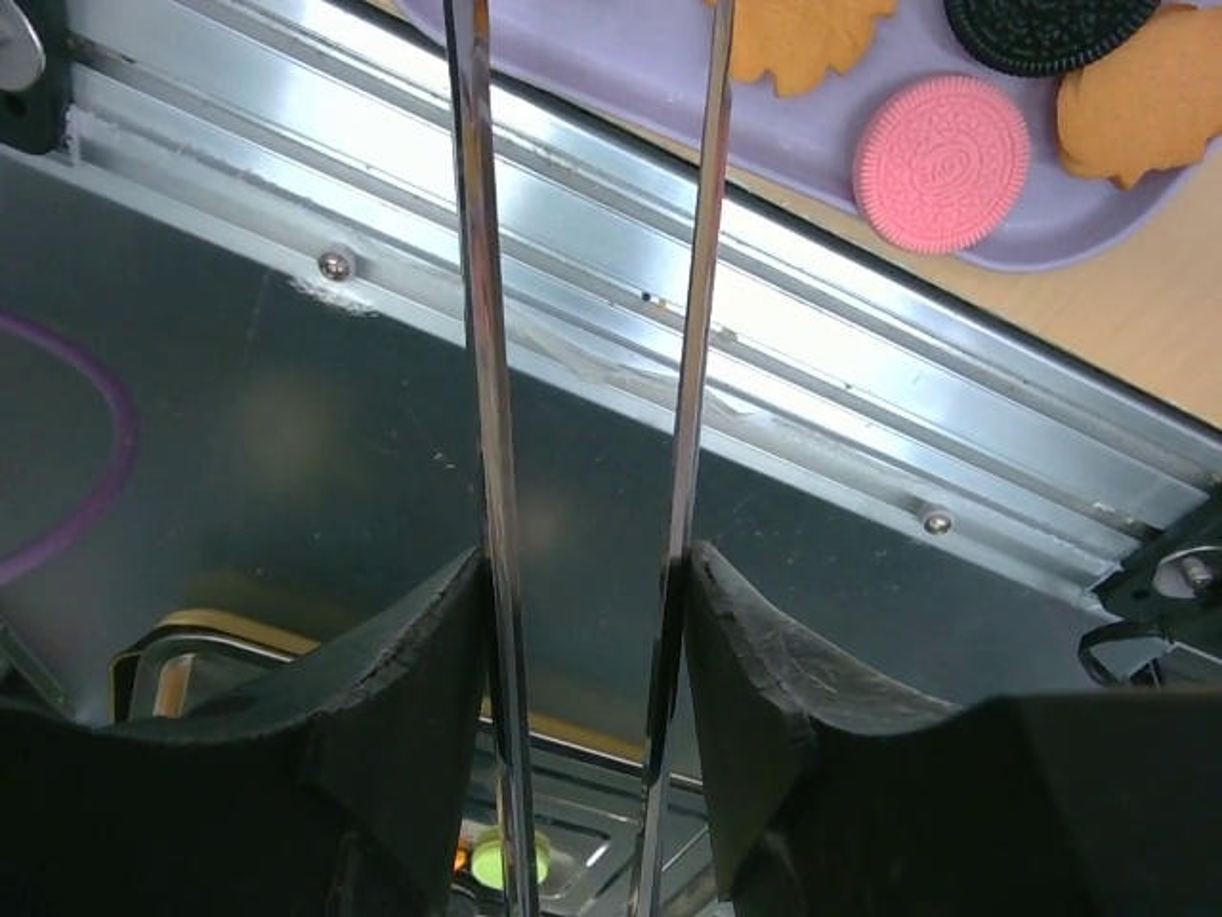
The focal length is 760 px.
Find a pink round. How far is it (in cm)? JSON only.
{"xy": [938, 163], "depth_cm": 19.6}
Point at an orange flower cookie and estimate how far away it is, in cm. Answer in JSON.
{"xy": [812, 41], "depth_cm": 17.9}
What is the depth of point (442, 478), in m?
0.309
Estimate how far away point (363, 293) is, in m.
0.257
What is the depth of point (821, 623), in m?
0.343
